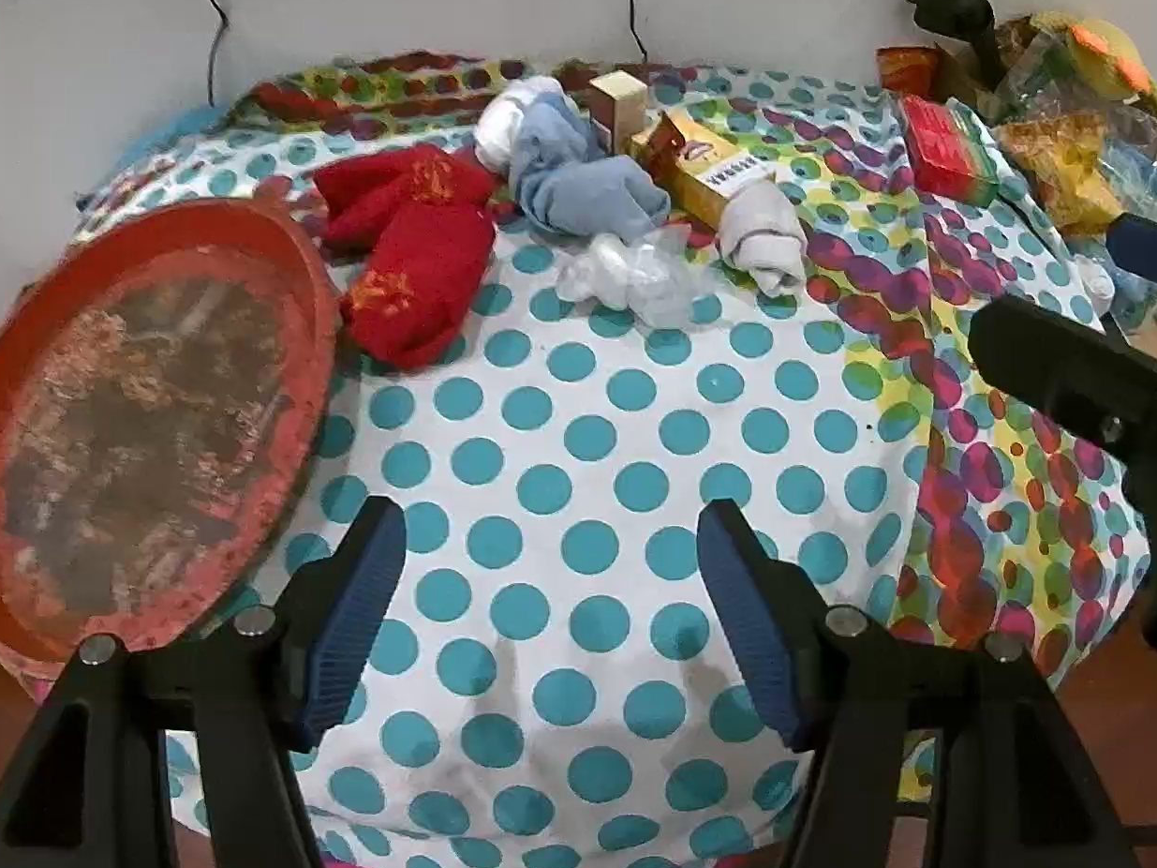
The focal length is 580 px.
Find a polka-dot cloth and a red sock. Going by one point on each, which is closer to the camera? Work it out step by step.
Polka-dot cloth: at (551, 721), depth ≈ 18.9 cm
Red sock: at (406, 306), depth ≈ 26.4 cm
Compare the depths: 18.9 < 26.4
Closer: polka-dot cloth
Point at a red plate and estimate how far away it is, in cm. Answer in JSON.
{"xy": [135, 425], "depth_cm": 27.5}
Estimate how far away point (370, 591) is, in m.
0.095
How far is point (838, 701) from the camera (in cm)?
6.0
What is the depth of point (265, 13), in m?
0.390
